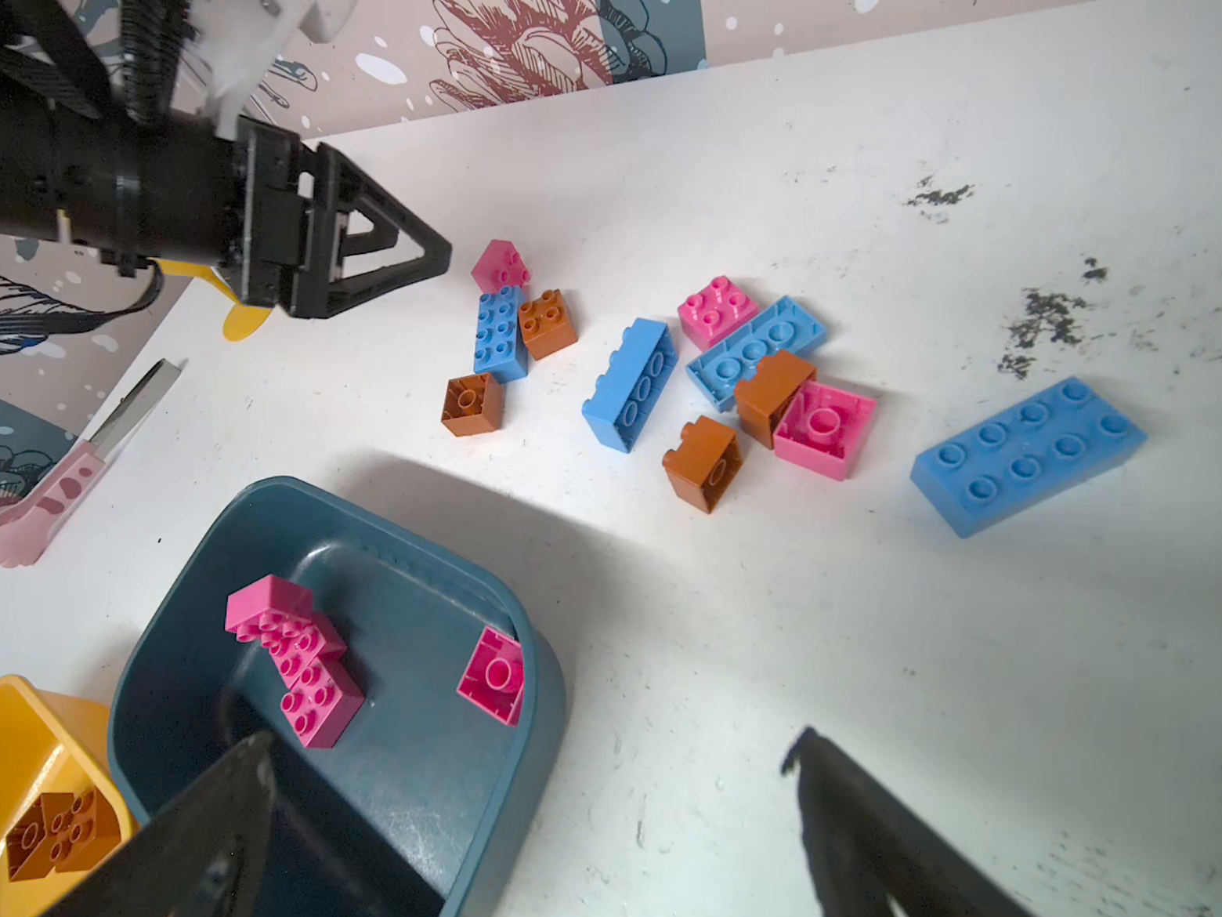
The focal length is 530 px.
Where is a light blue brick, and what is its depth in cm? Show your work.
Position in the image: (781, 328)
Edges: (703, 391), (810, 314)
Size in pixels = √((810 - 703)² + (391 - 314)²) = 132 px
Actual size ≈ 6.7 cm
Distance from the camera = focal length × actual size / size in pixels = 530 × 6.7 / 132 = 26.9 cm
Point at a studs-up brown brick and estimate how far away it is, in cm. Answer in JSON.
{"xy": [703, 465], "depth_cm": 24.4}
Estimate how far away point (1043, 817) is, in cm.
17.5
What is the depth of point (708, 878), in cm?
20.4
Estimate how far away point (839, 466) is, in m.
0.233
